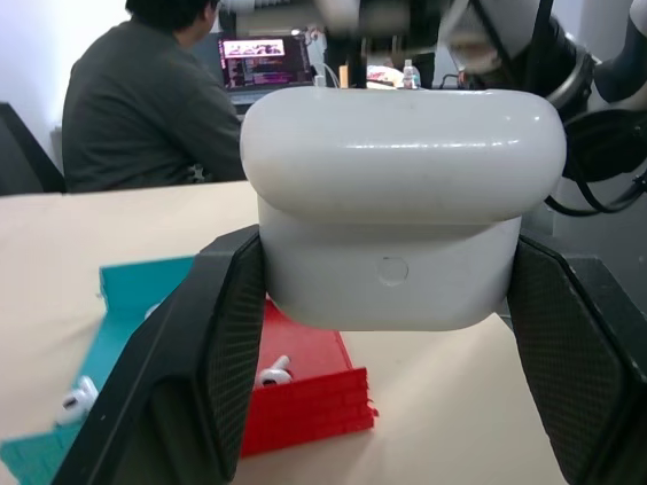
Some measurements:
The case at (390, 211) less wide than 10 cm? Answer yes or no.

yes

What is the depth value of the earbud at (79, 397) (centimeters)?

22.6

distance camera the person at (162, 85)
I need it in centimeters.

85.9

